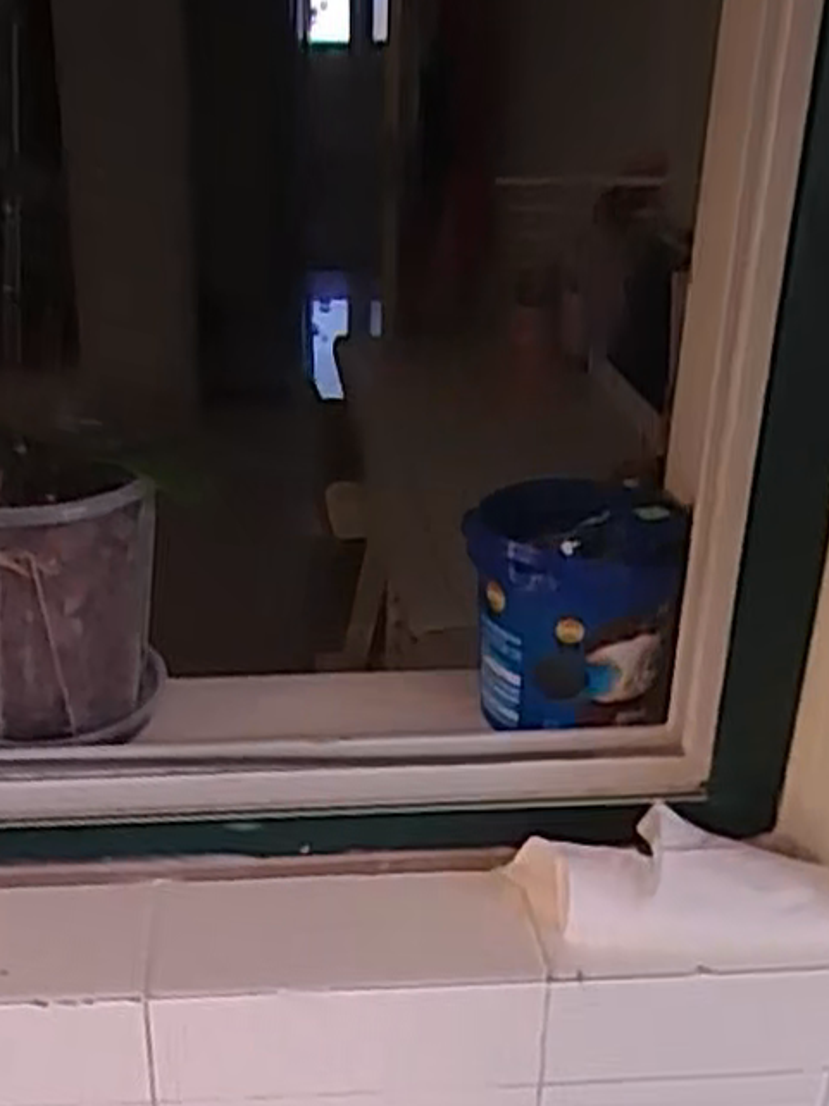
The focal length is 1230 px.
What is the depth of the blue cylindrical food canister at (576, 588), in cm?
76.9
